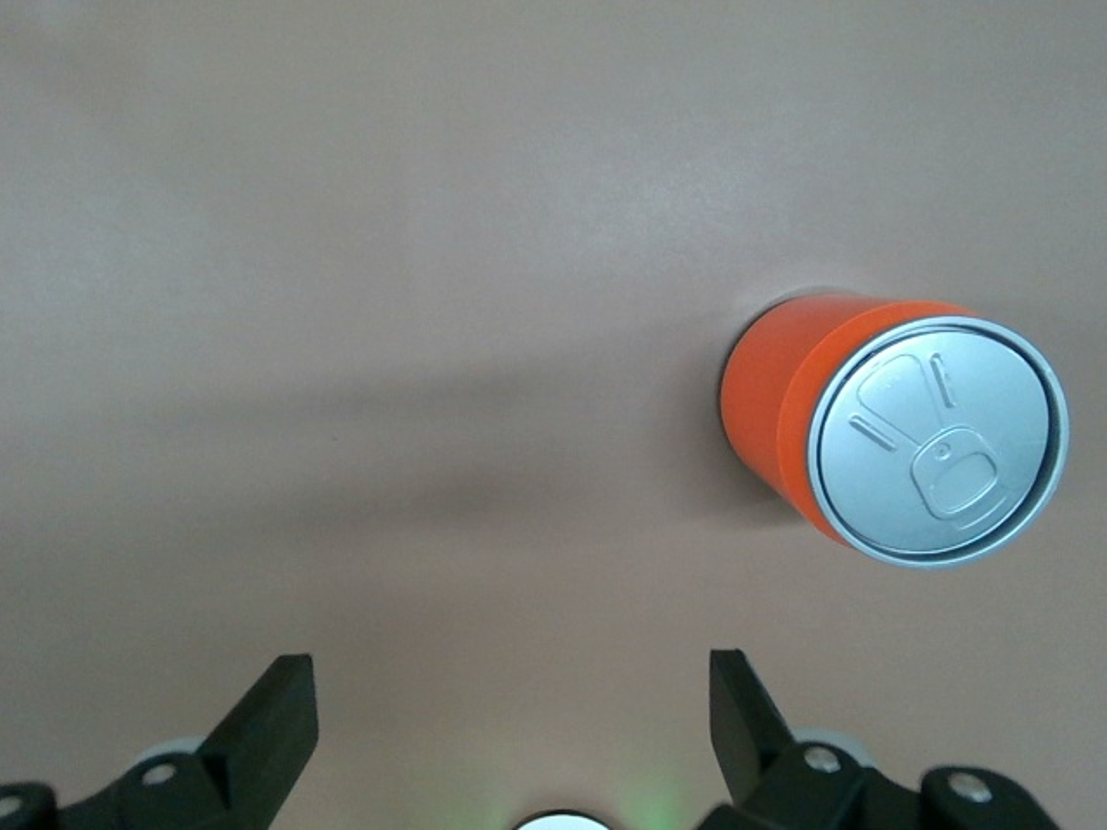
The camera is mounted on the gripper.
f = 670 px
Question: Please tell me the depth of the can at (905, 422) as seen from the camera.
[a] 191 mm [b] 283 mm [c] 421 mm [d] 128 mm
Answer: [c]

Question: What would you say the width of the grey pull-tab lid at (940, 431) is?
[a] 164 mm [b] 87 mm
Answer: [a]

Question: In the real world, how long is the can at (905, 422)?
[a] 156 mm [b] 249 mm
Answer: [b]

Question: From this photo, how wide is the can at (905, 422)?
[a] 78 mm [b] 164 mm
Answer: [b]

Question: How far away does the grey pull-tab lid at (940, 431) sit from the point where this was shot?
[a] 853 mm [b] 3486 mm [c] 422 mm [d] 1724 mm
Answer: [c]

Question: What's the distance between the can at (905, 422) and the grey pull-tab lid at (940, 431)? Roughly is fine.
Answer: 23 mm.

